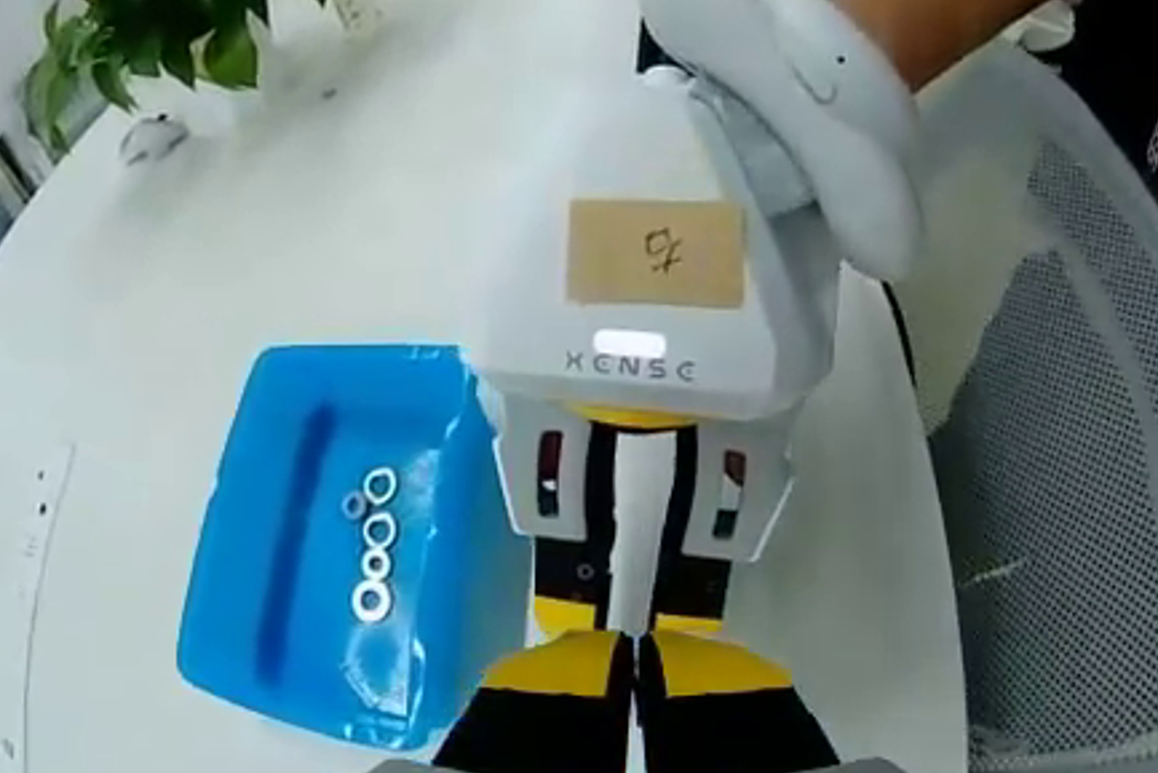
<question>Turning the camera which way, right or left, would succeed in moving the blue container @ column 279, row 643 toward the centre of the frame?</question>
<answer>Left</answer>
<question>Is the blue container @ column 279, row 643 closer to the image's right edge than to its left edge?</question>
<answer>No</answer>
